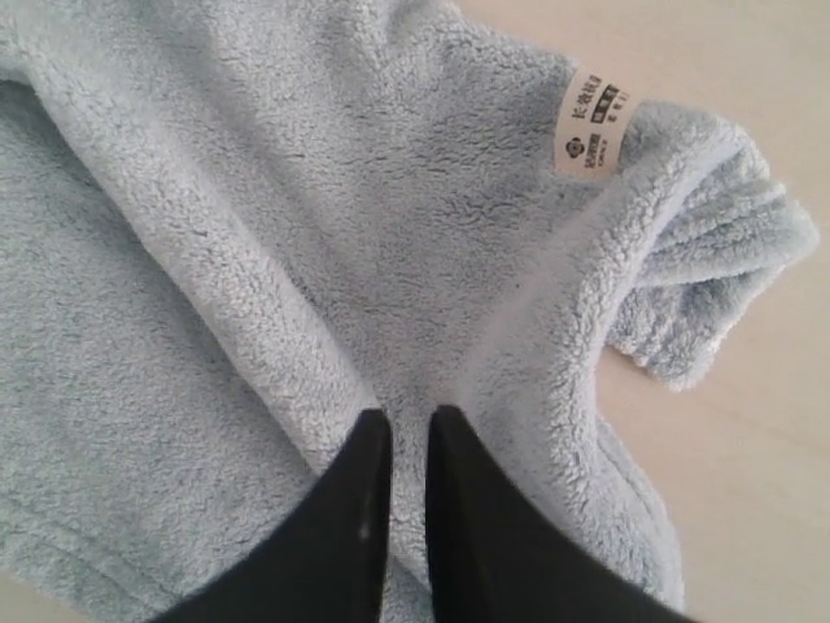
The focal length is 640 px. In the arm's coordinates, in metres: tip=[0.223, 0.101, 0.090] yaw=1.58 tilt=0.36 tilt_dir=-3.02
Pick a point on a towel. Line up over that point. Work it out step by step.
Towel: pixel (289, 214)
Going straight down, the gripper lands at: (418, 377)
Offset right in the picture ≈ -0.045 m
Offset up in the picture ≈ 0.055 m
Picture right, in the arm's axes = (cos(yaw), sin(yaw)) = (cos(1.58), sin(1.58)) = (-0.009, 1.000)
Picture up, in the arm's axes = (-sin(yaw), cos(yaw)) = (-1.000, -0.009)
Move = offset right × picture right + offset up × picture up = -0.045 × (-0.009, 1.000) + 0.055 × (-1.000, -0.009) = (-0.055, -0.045) m
New position = tip + move = (0.223, 0.101) + (-0.055, -0.045) = (0.168, 0.056) m
Length of the move = √((-0.055)² + (-0.045)²) = 0.071 m
Lined up already (within 0.02 m)? 0.071 ≥ 0.02, so no
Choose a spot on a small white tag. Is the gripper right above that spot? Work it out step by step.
Small white tag: pixel (594, 113)
Going straight down, the gripper lands at: (418, 377)
Offset right in the picture ≈ 0.053 m
Offset up in the picture ≈ 0.086 m
Picture right, in the arm's axes = (cos(yaw), sin(yaw)) = (cos(1.58), sin(1.58)) = (-0.009, 1.000)
Picture up, in the arm's axes = (-sin(yaw), cos(yaw)) = (-1.000, -0.009)
Move = offset right × picture right + offset up × picture up = 0.053 × (-0.009, 1.000) + 0.086 × (-1.000, -0.009) = (-0.086, 0.052) m
New position = tip + move = (0.223, 0.101) + (-0.086, 0.052) = (0.137, 0.153) m
Length of the move = √((-0.086)² + 0.052²) = 0.100 m
Lined up (within 0.02 m)? 0.100 ≥ 0.02, so no
